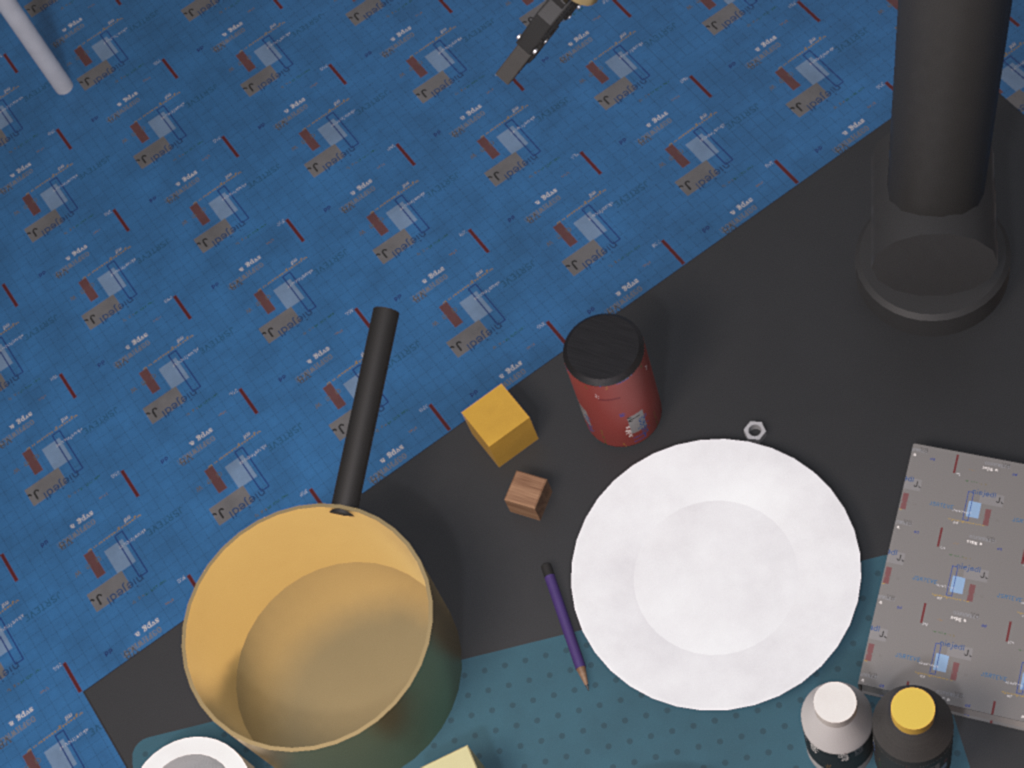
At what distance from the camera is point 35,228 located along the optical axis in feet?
8.407

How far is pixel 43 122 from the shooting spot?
8.698ft

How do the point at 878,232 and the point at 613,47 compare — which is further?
the point at 613,47

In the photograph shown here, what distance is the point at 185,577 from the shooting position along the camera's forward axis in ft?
7.408

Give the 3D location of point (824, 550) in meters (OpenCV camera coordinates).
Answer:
(0.249, 0.133, 1.421)

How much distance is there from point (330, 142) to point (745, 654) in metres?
1.332

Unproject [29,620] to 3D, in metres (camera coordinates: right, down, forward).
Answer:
(-0.615, 0.302, 2.274)

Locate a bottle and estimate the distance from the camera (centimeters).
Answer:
(838, 726), 126.8 centimeters

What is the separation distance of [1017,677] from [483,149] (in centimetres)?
132.8

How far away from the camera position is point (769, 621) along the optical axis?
1411mm

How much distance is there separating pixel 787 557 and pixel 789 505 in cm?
4.3

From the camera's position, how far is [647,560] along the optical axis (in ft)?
4.774

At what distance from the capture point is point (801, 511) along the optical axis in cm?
144.1

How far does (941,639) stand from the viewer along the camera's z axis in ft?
4.457

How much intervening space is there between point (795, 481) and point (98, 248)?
137.6 cm

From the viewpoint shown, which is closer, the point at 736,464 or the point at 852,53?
the point at 736,464

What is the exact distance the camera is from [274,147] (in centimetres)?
254.5

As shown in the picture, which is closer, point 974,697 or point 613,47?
point 974,697
